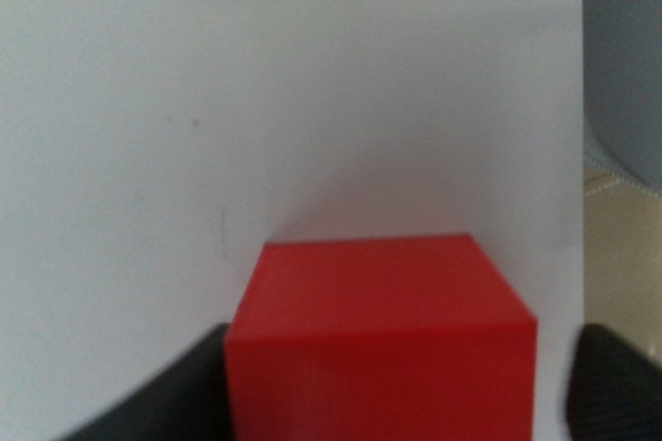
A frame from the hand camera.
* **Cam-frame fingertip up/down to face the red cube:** up
